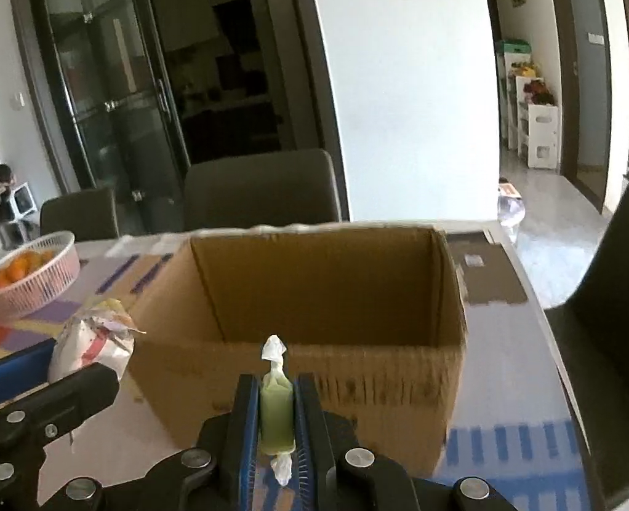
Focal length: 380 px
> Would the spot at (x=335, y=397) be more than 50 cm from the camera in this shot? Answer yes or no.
no
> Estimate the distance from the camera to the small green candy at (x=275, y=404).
about 10.7 cm
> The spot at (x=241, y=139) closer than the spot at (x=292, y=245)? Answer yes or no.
no
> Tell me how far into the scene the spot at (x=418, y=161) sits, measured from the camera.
about 133.8 cm
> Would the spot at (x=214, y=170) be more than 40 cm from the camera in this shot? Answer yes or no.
yes
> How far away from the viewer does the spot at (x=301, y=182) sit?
about 80.2 cm
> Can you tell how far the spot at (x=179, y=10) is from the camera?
about 270.2 cm
